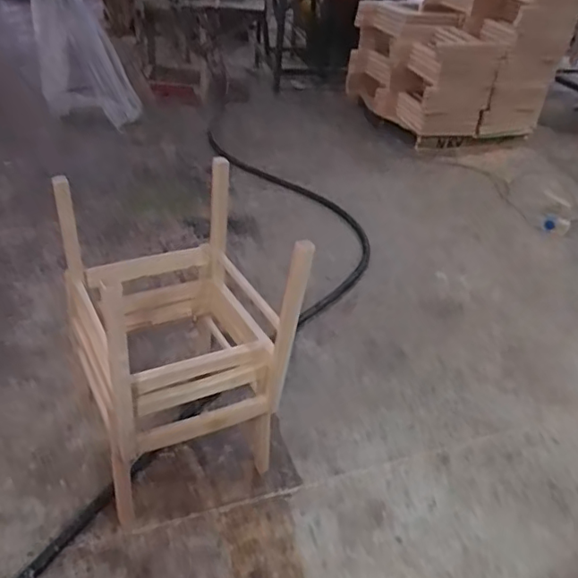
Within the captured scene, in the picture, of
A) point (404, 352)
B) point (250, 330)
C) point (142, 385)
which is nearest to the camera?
point (142, 385)

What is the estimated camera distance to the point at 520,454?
6.196 ft

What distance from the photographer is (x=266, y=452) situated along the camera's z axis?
174.8 cm

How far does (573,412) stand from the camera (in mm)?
2068

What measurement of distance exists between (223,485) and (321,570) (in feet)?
1.164

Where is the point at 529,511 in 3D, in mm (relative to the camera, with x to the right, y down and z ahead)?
(713, 660, 1745)

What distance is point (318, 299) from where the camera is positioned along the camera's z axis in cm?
258.0

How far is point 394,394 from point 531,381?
0.534 metres

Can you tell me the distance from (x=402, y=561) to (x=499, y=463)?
501 millimetres

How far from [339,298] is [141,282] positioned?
1002 mm

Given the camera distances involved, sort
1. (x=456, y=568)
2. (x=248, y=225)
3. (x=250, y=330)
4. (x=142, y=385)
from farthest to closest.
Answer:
1. (x=248, y=225)
2. (x=250, y=330)
3. (x=456, y=568)
4. (x=142, y=385)

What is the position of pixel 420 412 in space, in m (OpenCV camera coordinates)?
(0.455, 0.427, 2.026)

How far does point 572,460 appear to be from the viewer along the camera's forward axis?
6.370ft

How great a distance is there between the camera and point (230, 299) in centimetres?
177.5

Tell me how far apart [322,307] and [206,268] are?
2.807 feet

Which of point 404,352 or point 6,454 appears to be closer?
point 6,454

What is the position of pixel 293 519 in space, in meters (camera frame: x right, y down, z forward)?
(0.011, 0.658, 1.678)

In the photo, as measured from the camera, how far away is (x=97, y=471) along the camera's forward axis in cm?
170.5

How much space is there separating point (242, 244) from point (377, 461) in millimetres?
1248

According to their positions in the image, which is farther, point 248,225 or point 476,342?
point 248,225

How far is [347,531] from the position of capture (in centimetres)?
165.8

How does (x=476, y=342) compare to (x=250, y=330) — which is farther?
(x=476, y=342)

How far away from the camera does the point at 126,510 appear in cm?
160.5
